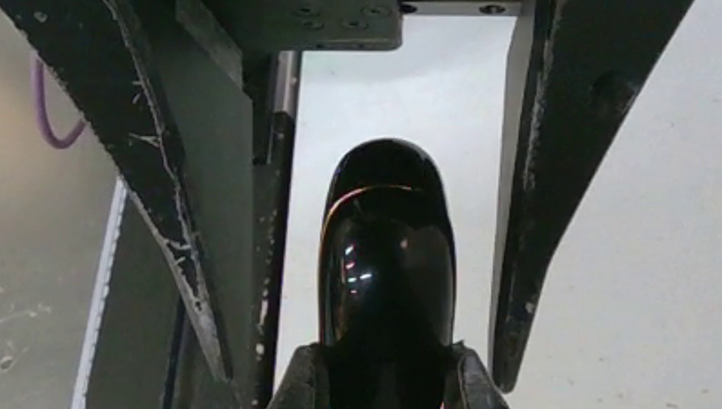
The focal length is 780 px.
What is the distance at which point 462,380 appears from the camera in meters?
0.119

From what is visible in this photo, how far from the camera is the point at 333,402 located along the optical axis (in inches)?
4.32

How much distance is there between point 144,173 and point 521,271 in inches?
2.81

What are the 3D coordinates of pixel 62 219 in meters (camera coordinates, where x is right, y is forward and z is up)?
(-0.214, 0.575, -0.012)

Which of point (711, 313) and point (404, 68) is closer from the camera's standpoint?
point (711, 313)

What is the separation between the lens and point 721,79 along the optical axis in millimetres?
458

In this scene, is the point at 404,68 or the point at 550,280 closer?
the point at 550,280

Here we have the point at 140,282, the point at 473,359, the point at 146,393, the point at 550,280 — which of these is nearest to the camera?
the point at 473,359

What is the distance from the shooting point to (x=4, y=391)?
51.3 centimetres

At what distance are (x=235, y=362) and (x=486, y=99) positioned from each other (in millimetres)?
368

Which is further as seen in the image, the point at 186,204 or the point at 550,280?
the point at 550,280

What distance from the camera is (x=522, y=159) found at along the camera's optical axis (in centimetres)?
13.3

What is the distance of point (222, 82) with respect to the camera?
0.503 ft

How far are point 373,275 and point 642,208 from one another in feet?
1.138

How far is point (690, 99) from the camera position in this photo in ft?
1.500

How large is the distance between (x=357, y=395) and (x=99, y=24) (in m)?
0.070

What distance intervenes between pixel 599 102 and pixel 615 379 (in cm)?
30.0

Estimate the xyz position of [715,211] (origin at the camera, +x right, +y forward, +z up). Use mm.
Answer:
(193, 417, -4)

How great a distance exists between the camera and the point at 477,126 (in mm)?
498

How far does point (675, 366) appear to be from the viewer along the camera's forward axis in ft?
1.259

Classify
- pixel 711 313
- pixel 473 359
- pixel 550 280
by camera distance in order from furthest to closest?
pixel 550 280
pixel 711 313
pixel 473 359

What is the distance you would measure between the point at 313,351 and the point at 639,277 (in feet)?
1.055

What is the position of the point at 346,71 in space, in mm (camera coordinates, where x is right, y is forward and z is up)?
(-9, 559, 91)
